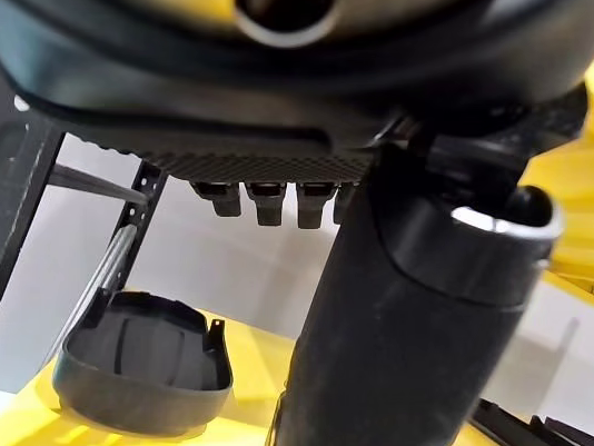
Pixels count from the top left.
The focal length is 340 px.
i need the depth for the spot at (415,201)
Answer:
56 mm
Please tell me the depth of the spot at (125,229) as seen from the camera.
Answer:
570 mm
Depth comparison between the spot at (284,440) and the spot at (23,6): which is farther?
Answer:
the spot at (284,440)
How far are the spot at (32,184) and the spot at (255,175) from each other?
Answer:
172 mm
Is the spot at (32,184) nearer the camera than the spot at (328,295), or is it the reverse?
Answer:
the spot at (328,295)
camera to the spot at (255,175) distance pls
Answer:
91 mm
